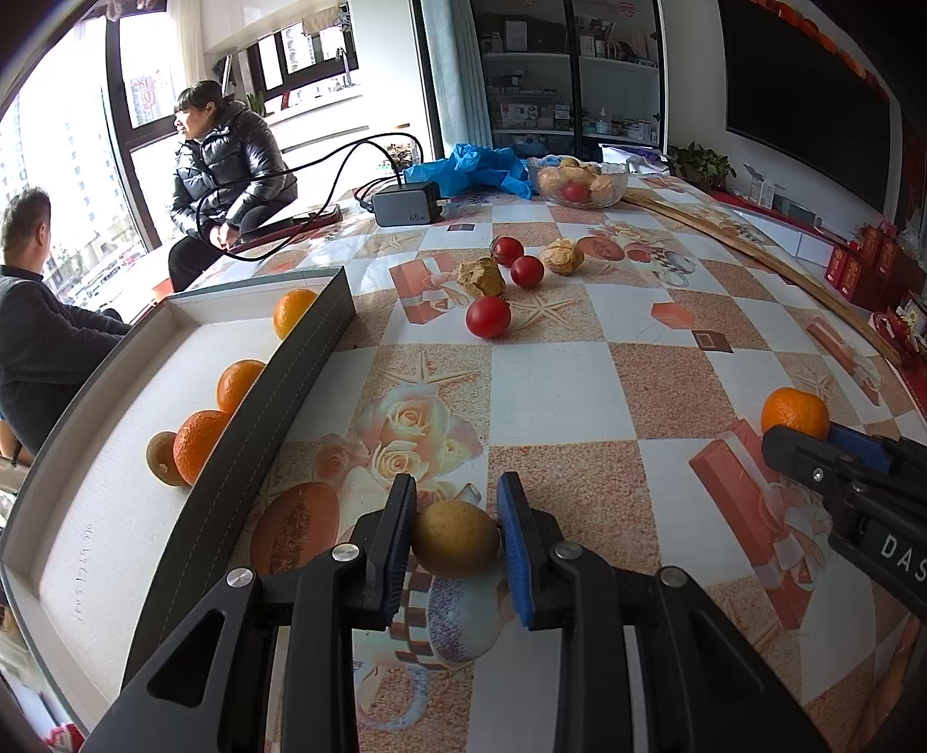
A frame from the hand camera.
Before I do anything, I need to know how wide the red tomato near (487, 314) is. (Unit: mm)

24

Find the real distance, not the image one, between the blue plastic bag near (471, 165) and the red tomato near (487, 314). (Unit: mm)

296

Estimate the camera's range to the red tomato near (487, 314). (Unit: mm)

185

